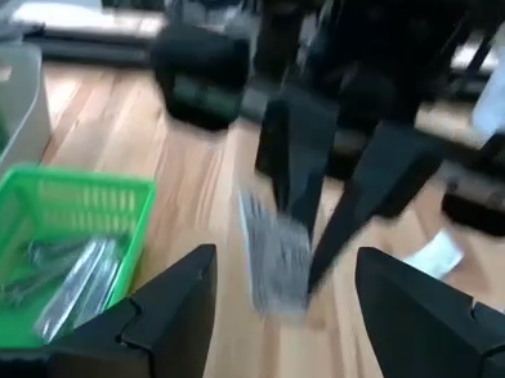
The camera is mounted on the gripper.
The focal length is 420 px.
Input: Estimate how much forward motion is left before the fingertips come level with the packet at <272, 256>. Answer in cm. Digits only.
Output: 1
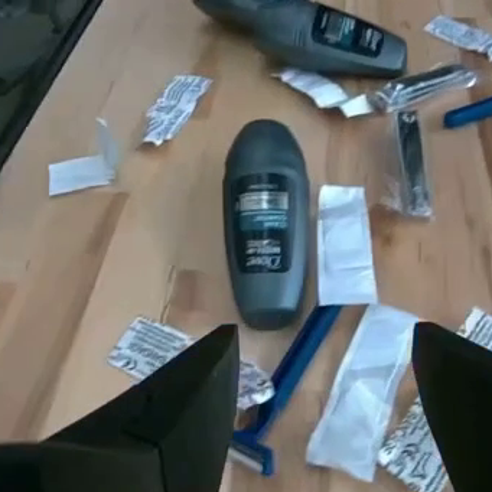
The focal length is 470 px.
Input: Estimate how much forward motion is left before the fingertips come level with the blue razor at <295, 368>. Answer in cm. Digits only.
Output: 9
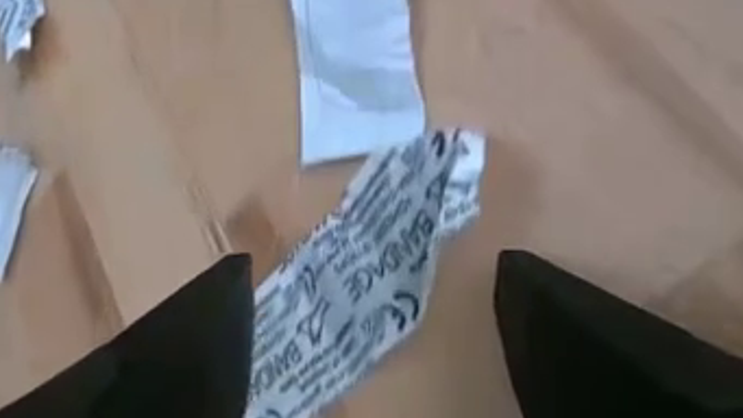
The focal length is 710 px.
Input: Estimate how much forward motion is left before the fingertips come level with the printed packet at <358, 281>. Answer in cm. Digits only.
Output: 2
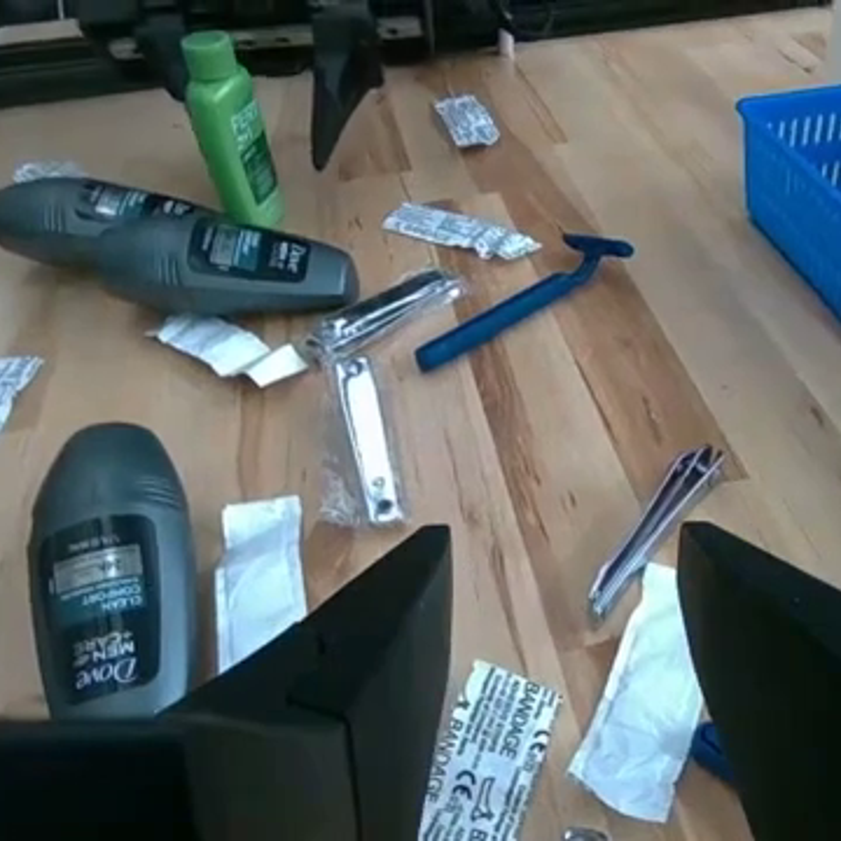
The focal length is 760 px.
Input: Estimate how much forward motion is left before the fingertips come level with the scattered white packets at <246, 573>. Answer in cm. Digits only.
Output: 12
